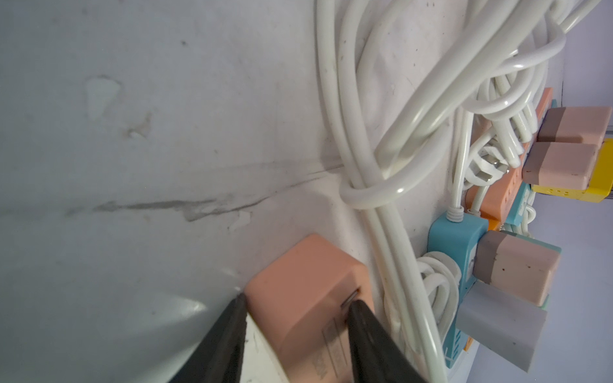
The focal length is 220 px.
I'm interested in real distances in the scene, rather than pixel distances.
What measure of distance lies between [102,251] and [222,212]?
0.118 ft

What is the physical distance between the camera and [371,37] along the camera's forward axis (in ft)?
0.33

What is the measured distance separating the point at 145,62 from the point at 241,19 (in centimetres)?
3.3

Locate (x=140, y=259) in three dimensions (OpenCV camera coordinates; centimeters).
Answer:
(-5.5, 2.1, 7.1)

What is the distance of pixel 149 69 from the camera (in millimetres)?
61

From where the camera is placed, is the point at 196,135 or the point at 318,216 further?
the point at 318,216

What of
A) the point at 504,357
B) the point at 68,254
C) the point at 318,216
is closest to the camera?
the point at 68,254

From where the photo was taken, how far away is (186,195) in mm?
75

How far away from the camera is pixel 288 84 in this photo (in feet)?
0.28

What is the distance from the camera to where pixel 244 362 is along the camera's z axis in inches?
4.21

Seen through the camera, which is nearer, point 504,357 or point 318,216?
point 318,216

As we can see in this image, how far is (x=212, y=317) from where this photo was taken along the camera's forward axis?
9.1cm

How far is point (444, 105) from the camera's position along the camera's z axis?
0.08 metres

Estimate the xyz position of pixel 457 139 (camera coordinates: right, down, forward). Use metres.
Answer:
(0.135, -0.044, 0.199)

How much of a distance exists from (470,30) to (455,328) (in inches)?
9.72

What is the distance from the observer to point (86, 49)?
0.172ft

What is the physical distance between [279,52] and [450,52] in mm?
58

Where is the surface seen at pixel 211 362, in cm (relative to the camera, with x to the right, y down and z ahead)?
(-2.7, 4.5, 6.2)

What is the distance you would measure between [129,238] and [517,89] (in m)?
0.20

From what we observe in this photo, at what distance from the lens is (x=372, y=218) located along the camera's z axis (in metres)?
0.09

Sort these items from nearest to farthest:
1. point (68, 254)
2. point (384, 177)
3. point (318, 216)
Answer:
point (68, 254) → point (384, 177) → point (318, 216)

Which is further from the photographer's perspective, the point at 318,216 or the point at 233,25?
the point at 318,216

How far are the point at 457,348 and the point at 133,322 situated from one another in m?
0.31
